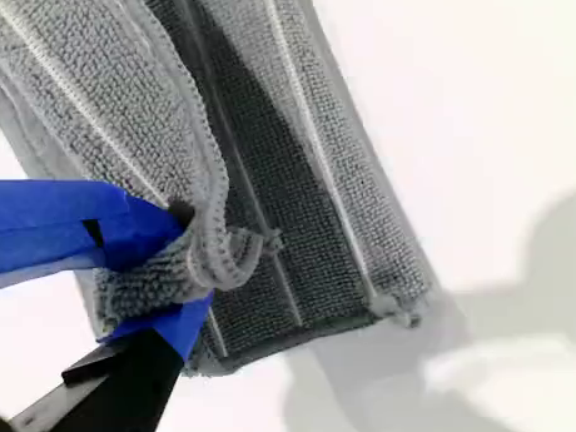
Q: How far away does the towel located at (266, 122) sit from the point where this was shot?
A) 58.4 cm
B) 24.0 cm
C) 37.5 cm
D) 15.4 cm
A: D
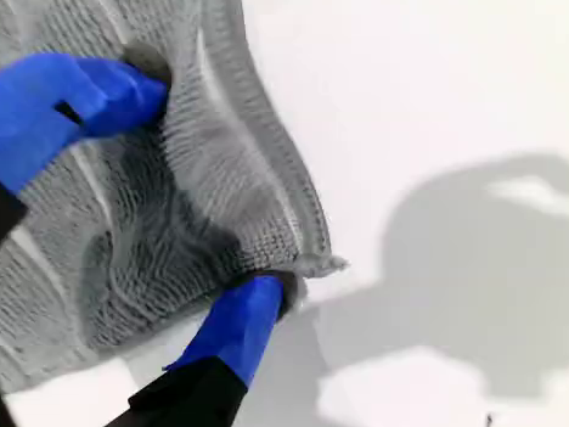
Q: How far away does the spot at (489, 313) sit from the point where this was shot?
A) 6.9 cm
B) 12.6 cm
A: B
